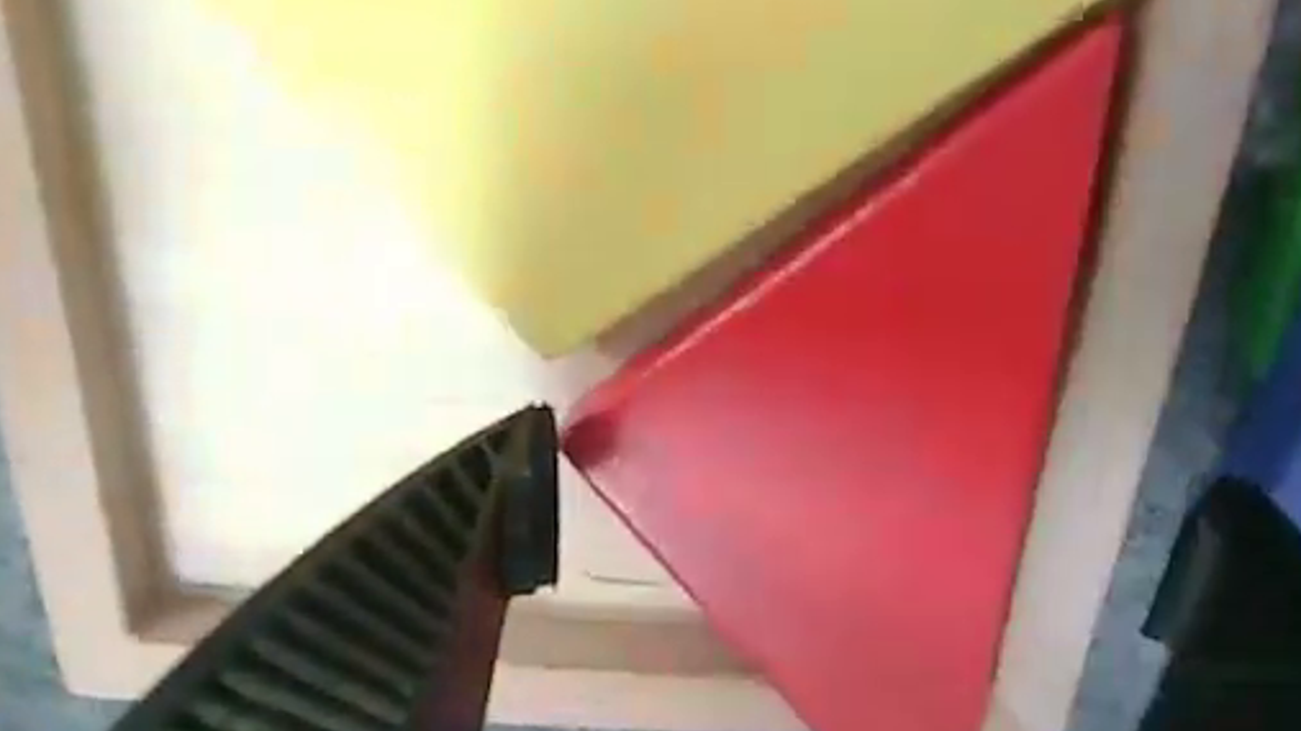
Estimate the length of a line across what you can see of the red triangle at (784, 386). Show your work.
Real span ≈ 4.2 cm
Edge pixels: (641, 355), (1045, 445)
Apparent span = √((1045 - 641)² + (445 - 355)²) = 414 px
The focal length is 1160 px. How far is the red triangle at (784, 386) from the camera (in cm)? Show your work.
Distance = focal length · real span / apparent span = 1160 · 4.2 / 414 = 11.8 cm
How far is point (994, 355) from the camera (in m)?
0.115
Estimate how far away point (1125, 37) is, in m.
0.107
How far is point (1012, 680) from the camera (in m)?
0.136
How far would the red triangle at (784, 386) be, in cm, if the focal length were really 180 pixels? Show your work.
Distance = focal length · real span / apparent span = 180 · 4.2 / 414 = 1.8 cm
